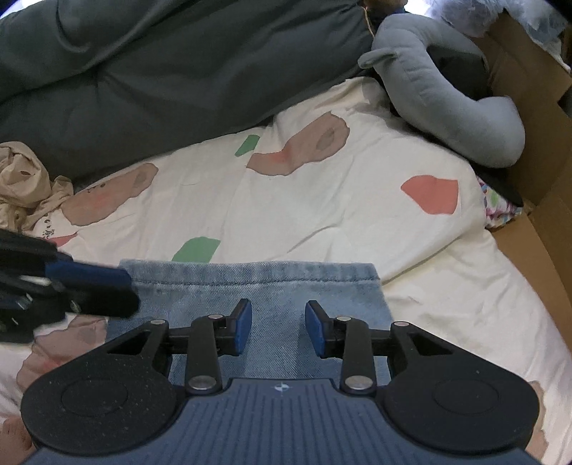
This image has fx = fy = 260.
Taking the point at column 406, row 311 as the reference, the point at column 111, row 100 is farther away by 9.1 cm.
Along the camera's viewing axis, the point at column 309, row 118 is 36.6 cm out.
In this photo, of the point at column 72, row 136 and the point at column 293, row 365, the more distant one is the point at column 72, row 136.
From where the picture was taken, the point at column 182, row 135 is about 39.8 cm away.
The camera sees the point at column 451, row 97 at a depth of 25.1 cm.
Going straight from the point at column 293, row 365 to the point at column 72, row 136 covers 49.5 cm.
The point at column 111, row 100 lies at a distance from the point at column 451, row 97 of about 50.5 cm.
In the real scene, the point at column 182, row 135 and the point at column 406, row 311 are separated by 41.3 cm, point to point.
